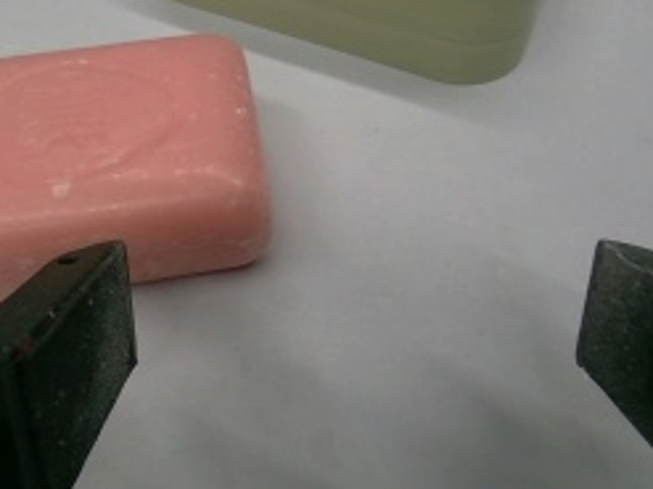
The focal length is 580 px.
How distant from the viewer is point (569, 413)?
116 mm

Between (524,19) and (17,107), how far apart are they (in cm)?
12.5

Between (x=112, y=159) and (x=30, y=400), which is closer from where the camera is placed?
(x=30, y=400)

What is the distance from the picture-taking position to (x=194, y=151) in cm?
11.1

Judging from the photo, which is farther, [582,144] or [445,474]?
[582,144]

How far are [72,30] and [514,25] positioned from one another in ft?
0.42

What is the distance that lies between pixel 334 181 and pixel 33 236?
71 mm

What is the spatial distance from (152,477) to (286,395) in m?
0.03

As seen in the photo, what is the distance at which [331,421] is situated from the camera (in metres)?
0.11

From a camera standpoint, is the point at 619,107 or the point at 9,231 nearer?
the point at 9,231

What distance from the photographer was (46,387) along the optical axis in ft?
0.22

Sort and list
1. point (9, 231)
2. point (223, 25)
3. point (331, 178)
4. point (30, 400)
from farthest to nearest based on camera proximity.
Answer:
point (223, 25) → point (331, 178) → point (9, 231) → point (30, 400)

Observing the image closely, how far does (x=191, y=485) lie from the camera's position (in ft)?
0.35

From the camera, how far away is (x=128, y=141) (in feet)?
0.36

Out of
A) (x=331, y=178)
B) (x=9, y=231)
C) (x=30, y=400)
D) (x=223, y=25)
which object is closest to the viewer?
(x=30, y=400)

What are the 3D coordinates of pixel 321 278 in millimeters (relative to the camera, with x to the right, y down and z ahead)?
(-1, 8, 130)

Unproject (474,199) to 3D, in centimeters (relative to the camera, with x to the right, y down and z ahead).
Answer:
(3.6, -1.1, 14.4)

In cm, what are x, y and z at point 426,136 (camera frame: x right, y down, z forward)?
(2.6, -2.9, 15.4)

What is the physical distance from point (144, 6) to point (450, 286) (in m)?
0.13

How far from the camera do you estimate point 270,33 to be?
174 millimetres

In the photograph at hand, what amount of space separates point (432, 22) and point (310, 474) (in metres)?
0.12

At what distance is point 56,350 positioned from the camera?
6.9cm

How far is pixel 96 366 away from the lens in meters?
0.08
